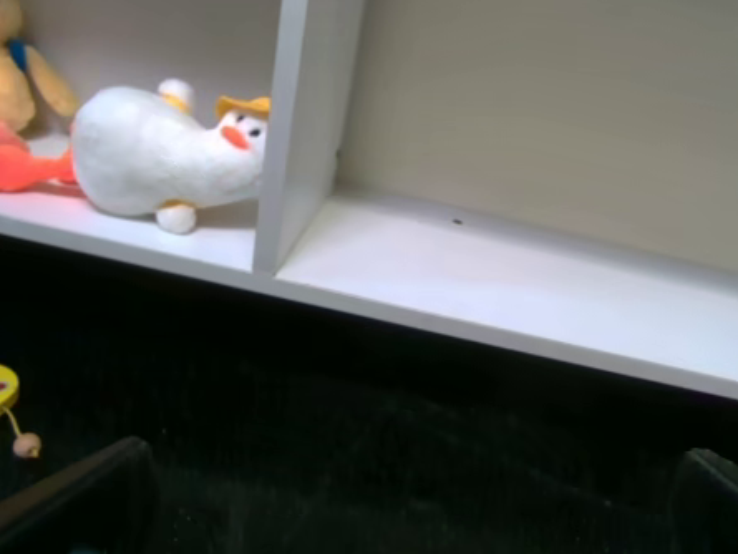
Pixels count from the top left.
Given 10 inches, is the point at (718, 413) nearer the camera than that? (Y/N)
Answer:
N
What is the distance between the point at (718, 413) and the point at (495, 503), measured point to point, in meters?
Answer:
Around 0.243 meters
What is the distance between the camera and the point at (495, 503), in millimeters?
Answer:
Around 308 millimeters
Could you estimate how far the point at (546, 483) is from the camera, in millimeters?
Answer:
Around 328 millimeters
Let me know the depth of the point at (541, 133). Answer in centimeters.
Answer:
Around 44.2 centimeters
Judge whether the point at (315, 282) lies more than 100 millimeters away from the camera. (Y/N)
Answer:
Y
